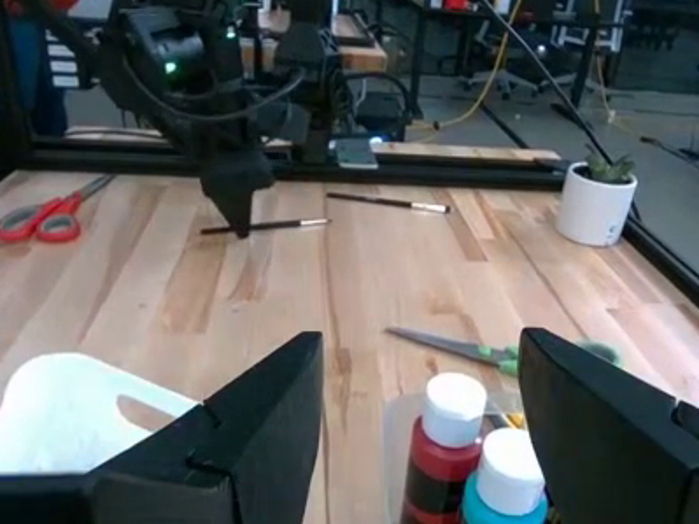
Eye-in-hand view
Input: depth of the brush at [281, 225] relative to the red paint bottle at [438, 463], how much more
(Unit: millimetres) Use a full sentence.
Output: The depth of the brush at [281, 225] exceeds that of the red paint bottle at [438, 463] by 375 mm.
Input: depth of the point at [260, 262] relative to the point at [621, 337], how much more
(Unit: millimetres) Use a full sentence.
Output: The depth of the point at [260, 262] exceeds that of the point at [621, 337] by 77 mm.
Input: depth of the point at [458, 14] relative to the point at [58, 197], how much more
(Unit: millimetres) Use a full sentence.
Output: The depth of the point at [458, 14] exceeds that of the point at [58, 197] by 3255 mm.
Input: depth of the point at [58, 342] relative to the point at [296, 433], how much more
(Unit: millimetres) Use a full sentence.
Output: The depth of the point at [58, 342] exceeds that of the point at [296, 433] by 345 mm.
